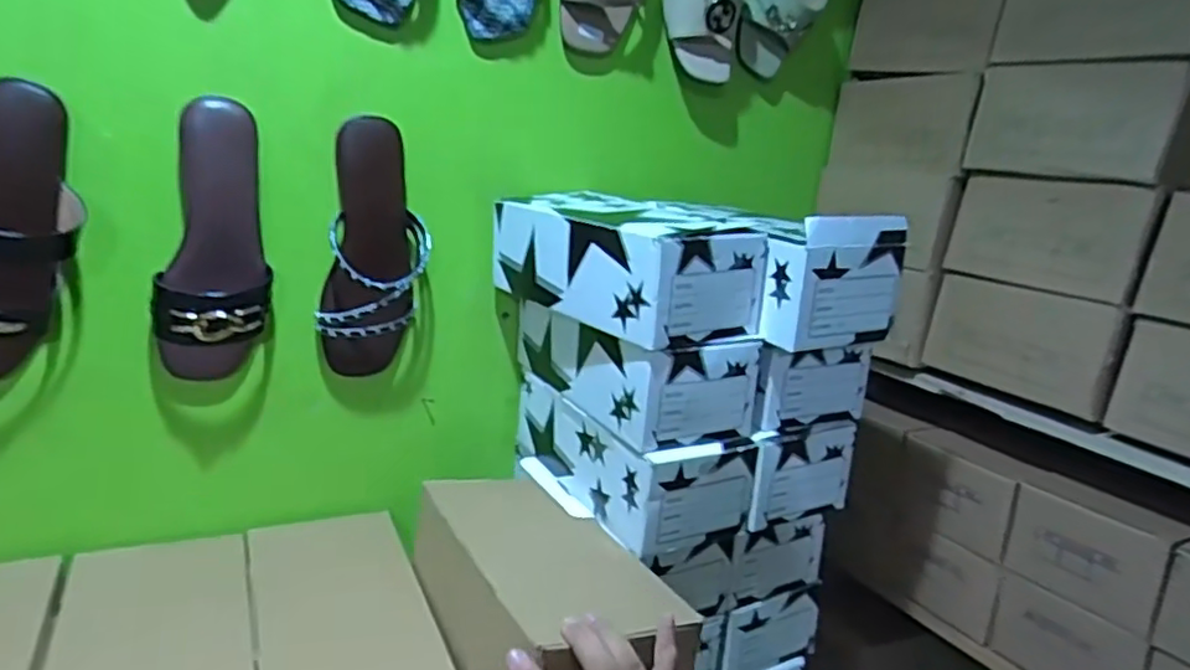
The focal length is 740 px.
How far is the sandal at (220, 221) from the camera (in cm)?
65.1
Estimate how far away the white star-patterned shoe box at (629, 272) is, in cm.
71.1
